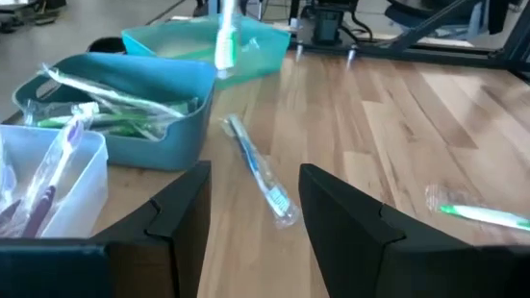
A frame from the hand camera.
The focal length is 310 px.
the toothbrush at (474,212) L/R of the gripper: right
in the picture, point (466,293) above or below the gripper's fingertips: below
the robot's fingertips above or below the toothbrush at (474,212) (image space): above
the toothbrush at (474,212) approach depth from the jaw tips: 16.1 cm
